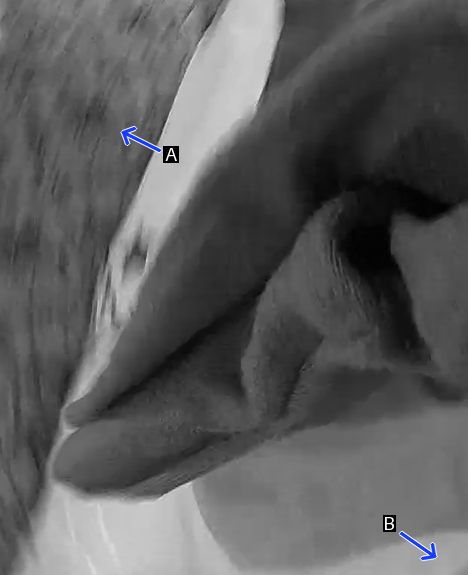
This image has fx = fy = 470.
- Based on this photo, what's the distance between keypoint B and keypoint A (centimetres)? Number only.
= 44
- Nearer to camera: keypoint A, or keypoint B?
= keypoint B
